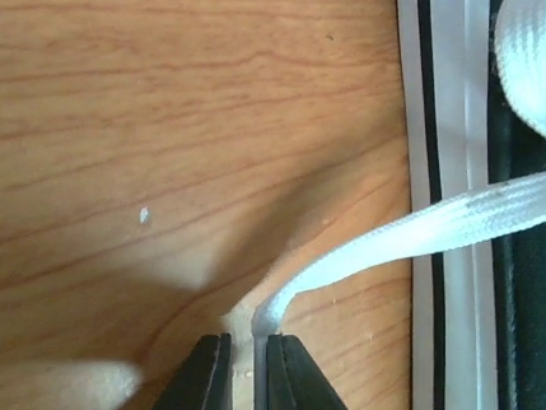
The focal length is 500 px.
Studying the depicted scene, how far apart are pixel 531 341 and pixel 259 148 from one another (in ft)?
0.253

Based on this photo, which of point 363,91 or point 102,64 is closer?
point 102,64

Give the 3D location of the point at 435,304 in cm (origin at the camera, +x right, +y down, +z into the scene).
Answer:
(4.1, 2.5, 12.7)

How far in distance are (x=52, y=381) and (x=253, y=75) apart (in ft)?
0.220

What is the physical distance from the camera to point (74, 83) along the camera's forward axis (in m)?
0.079

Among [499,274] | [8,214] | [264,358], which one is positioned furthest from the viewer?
[499,274]

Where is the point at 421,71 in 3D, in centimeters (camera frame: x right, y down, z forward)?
(3.6, -3.3, 12.2)

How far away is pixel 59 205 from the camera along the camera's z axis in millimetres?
79

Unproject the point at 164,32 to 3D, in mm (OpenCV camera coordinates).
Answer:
(-20, -31, 88)

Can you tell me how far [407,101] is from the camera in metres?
0.128

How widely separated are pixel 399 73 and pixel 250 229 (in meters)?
0.059

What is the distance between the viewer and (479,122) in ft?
0.373

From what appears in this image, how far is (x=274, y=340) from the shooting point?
90mm

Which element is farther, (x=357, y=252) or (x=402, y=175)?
(x=402, y=175)

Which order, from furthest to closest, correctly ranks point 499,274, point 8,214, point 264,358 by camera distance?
point 499,274 → point 264,358 → point 8,214

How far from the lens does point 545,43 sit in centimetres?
10.0

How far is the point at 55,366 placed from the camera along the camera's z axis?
81 millimetres

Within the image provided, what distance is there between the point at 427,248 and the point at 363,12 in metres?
0.058

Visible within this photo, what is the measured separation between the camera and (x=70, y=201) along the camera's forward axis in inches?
3.16

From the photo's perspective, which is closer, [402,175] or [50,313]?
[50,313]

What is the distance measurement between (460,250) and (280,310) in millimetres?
49

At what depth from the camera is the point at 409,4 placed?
12.1cm
